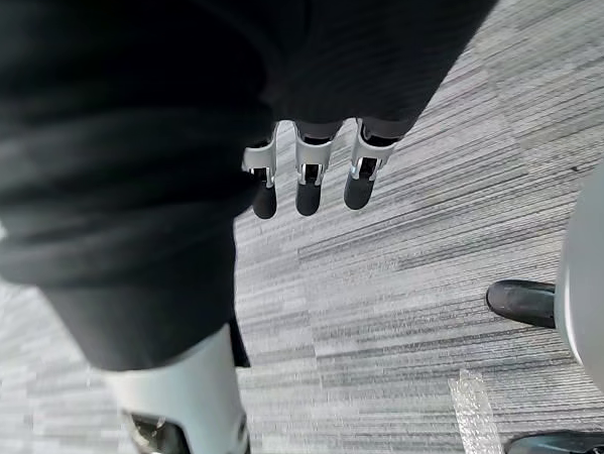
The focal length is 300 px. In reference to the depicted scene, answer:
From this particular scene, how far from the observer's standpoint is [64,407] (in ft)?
3.84

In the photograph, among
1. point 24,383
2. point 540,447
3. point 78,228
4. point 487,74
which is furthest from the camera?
point 24,383

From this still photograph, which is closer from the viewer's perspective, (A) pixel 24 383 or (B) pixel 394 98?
(B) pixel 394 98

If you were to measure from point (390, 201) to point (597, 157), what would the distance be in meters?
0.32

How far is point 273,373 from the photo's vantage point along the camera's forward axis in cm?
69.9

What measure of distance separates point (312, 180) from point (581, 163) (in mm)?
552

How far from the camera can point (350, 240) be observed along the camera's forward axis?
657 millimetres

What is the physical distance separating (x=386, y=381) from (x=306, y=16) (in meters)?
0.64

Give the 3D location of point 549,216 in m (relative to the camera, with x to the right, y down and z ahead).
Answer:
(0.393, -0.017, 0.503)

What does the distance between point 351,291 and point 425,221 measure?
0.20 metres

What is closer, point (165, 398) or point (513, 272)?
point (165, 398)

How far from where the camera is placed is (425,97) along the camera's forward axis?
3.59 inches

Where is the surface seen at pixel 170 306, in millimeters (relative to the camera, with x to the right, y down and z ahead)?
(-24, 15, 55)

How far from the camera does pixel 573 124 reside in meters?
0.52

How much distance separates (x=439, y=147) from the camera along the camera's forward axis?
605mm

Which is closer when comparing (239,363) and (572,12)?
(239,363)

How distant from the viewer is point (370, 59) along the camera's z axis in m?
0.07

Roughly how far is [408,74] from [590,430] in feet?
2.04

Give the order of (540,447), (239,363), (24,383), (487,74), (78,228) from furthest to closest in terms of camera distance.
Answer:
1. (24,383)
2. (487,74)
3. (540,447)
4. (239,363)
5. (78,228)

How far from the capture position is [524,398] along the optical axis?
480mm

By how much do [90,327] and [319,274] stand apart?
0.64m

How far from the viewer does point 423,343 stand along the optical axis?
1.842 feet

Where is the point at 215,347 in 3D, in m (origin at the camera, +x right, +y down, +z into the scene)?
(-0.019, 0.026, 0.064)
